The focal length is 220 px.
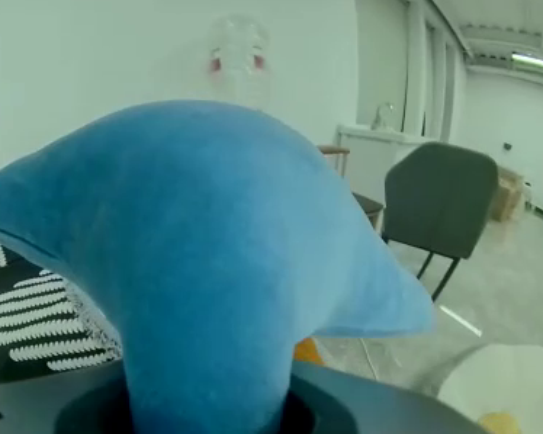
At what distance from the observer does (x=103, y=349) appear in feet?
1.326

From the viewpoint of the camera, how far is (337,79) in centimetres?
154.8

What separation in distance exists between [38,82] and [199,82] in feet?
2.459

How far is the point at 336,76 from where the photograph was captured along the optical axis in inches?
60.18

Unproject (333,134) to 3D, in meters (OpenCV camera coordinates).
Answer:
(0.486, -0.630, 1.703)

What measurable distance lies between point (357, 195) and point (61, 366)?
1.595 metres

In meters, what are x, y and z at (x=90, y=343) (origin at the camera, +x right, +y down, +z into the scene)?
(-0.468, 0.340, 0.395)

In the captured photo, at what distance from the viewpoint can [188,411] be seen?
45 millimetres

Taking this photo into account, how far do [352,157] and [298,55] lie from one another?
32.21 inches

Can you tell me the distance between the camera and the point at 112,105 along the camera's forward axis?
30.21 inches

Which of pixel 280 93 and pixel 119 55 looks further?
pixel 280 93

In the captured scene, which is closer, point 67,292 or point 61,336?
point 61,336

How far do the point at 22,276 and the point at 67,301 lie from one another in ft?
1.133

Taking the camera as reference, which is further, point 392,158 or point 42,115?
point 392,158

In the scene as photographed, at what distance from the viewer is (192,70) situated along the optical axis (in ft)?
3.093

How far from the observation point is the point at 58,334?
354 millimetres

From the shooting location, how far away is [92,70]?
25.96 inches

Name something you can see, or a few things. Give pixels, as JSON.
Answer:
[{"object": "pillow", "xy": [196, 264]}]
